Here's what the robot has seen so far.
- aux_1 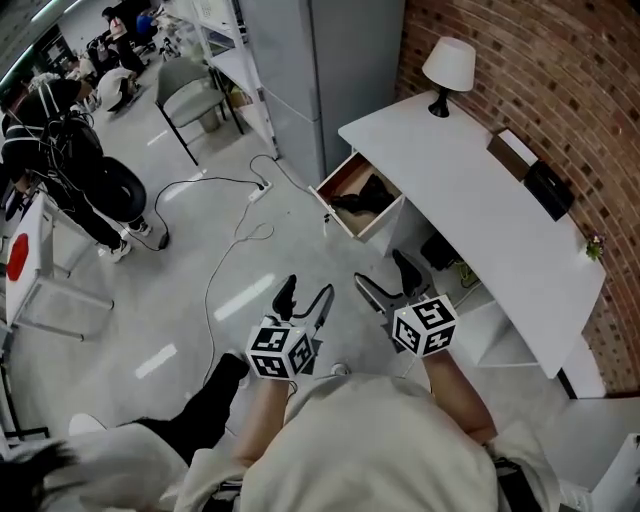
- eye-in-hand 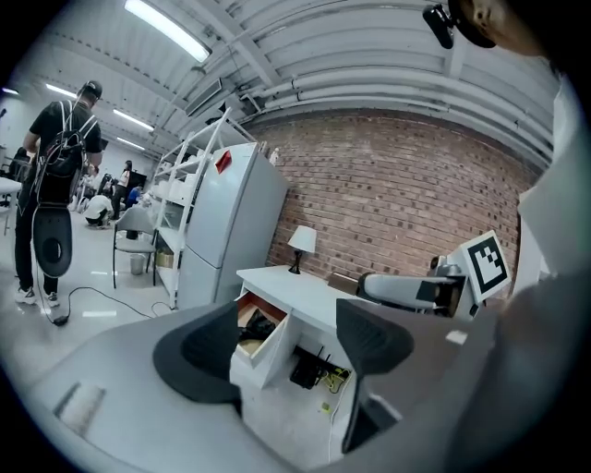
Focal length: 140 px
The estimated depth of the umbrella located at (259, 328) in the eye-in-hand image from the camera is 0.575 m.
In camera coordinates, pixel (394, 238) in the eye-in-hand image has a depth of 0.918 m.
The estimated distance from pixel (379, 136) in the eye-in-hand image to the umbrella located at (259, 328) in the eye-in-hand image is 1.750 m.
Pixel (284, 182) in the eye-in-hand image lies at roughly 1.210 m from the camera.
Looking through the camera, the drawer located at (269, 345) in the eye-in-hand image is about 0.536 m away.
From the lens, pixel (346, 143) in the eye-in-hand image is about 1.170 m away.
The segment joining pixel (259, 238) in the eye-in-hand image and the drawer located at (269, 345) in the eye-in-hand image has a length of 0.757 m.
